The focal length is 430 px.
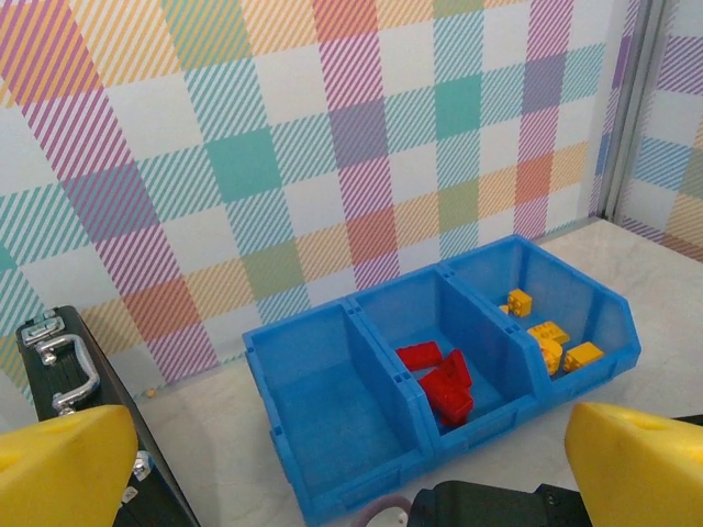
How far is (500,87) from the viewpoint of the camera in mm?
701

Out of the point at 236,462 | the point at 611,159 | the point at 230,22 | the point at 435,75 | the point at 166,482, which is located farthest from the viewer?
the point at 611,159

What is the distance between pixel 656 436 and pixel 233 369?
670 mm

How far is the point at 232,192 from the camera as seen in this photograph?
600 millimetres

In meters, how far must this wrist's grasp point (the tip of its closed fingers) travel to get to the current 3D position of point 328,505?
0.403

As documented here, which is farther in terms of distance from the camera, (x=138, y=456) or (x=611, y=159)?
(x=611, y=159)

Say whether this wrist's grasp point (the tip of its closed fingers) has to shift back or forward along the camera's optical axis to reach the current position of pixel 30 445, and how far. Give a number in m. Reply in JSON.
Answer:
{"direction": "back", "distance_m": 0.021}

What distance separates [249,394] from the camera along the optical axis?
25.20 inches

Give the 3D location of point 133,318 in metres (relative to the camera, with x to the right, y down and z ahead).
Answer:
(-0.308, 0.078, 0.623)

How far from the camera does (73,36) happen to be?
45.2 cm

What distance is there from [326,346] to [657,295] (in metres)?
0.543

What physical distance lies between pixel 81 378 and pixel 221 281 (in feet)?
0.889

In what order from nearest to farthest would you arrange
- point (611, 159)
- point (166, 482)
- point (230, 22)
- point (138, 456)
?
point (138, 456) → point (166, 482) → point (230, 22) → point (611, 159)

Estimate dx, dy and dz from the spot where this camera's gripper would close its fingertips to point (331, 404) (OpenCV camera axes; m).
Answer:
(-0.021, 0.160, 0.508)

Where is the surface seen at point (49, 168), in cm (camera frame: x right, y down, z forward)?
(-34.4, -11.3, 49.8)

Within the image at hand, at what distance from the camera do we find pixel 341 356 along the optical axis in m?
0.655

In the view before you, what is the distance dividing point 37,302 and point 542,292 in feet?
2.353

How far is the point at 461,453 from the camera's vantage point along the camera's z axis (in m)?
0.493

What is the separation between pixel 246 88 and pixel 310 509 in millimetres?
493

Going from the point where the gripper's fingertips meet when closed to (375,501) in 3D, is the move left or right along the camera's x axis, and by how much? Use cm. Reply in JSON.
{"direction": "right", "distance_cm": 3.1}

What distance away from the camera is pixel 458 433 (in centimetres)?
48.3

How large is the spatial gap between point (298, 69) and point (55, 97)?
282mm

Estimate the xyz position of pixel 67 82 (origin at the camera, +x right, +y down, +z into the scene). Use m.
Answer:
(-0.305, -0.200, 0.468)

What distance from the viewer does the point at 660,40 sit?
2.451 ft

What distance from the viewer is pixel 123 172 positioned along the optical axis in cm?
53.2

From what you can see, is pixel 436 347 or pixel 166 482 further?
pixel 436 347
